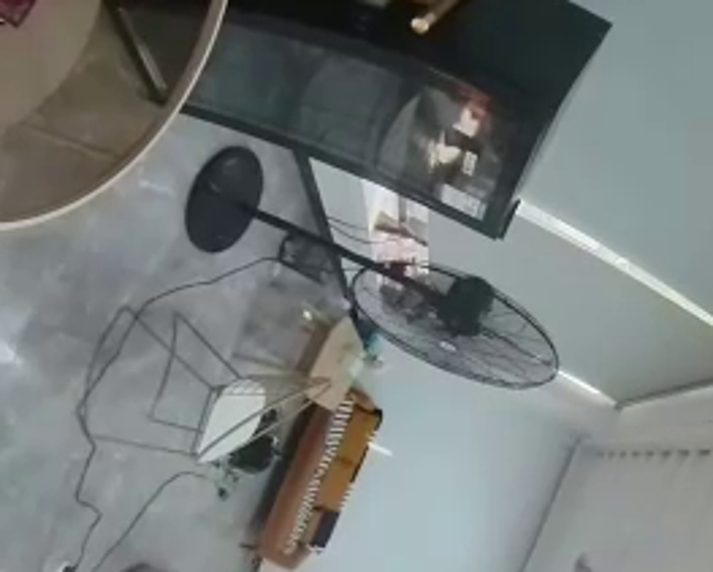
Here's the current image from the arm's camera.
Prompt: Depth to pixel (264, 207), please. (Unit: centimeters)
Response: 209.9cm.

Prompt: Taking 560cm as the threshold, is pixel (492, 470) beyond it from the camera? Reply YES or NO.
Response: NO.

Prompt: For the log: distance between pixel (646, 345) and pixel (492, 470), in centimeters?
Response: 239.7cm.

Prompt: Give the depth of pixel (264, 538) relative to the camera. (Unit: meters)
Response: 3.444m.

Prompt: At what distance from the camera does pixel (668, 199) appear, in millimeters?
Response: 1248mm.

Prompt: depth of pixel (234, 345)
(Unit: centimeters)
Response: 232.7cm.

